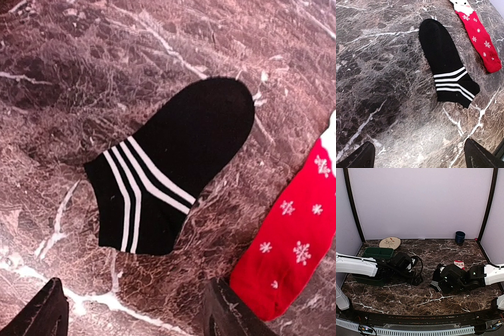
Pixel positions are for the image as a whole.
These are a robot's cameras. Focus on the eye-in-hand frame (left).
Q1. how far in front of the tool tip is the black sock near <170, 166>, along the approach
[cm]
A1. Roughly 12.8 cm.

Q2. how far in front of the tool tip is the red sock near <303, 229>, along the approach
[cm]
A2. Roughly 9.6 cm.

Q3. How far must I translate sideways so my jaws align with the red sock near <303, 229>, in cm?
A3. It comes to 15.9 cm to the right.

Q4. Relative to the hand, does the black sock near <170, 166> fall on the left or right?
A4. right

